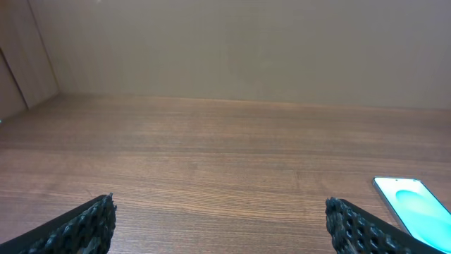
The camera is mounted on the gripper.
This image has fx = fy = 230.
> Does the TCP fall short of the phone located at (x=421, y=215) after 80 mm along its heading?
Yes.
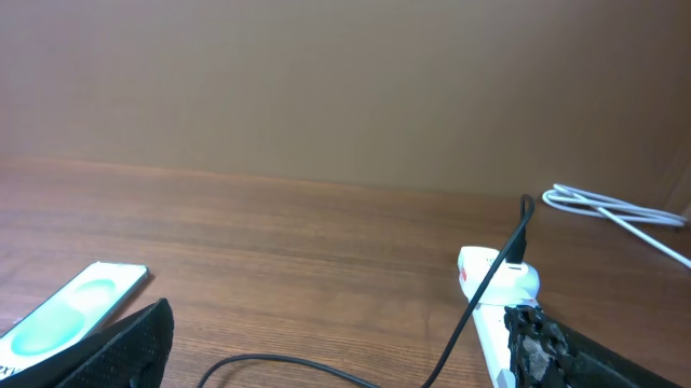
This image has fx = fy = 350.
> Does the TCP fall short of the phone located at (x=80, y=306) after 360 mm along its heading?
No.
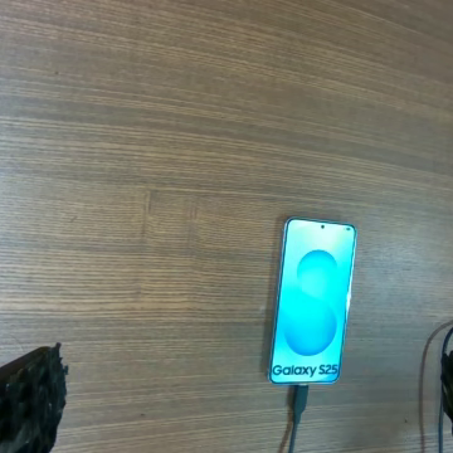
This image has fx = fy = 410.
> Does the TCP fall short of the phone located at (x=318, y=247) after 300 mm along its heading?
No.
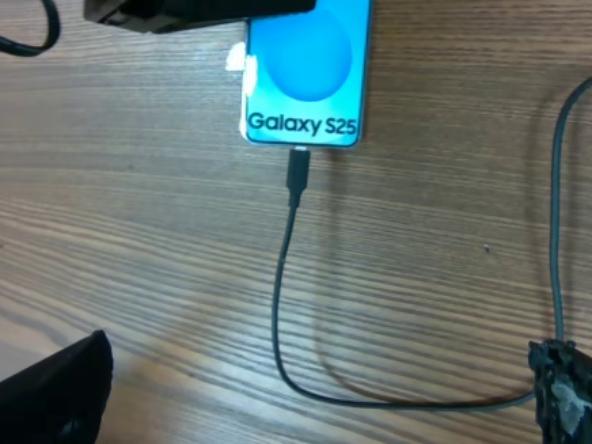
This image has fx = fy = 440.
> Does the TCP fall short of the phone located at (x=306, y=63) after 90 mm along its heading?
Yes.
